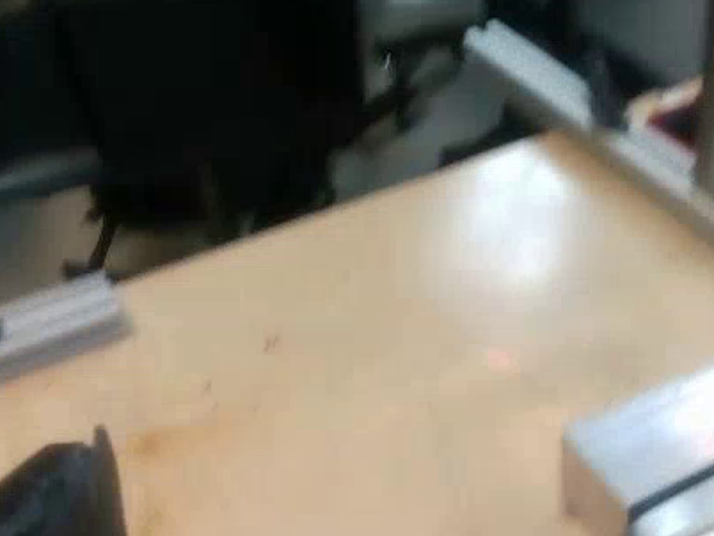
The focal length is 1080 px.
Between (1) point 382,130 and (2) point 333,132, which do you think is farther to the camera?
(1) point 382,130

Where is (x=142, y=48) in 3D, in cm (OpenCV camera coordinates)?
(-21.2, -21.8, 110.3)

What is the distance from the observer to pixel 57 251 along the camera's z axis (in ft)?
6.478

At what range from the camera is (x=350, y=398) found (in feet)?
1.915

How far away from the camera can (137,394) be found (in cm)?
60.6

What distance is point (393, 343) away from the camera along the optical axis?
2.015 ft

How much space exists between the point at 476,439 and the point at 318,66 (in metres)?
0.694

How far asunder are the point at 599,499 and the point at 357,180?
154.9 centimetres

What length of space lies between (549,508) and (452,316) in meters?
0.149

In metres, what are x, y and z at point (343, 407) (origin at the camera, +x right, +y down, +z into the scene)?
(-0.007, 0.075, 0.579)

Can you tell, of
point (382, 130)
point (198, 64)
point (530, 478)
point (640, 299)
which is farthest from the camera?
point (382, 130)

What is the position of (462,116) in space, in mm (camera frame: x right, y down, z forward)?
(208, -299, 2126)

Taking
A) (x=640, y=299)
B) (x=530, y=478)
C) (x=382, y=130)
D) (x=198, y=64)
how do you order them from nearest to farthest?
(x=530, y=478) < (x=640, y=299) < (x=198, y=64) < (x=382, y=130)

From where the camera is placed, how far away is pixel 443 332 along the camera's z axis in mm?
616

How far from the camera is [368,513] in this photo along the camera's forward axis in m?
0.521

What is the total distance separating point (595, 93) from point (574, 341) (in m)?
0.201

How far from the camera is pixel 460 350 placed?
60.2 centimetres

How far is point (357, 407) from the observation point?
22.76 inches

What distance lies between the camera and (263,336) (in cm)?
63.2

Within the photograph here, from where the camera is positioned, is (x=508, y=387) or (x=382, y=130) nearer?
(x=508, y=387)

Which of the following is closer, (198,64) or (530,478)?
(530,478)

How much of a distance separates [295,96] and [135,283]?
0.540m

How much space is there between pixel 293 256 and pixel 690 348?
0.251 m
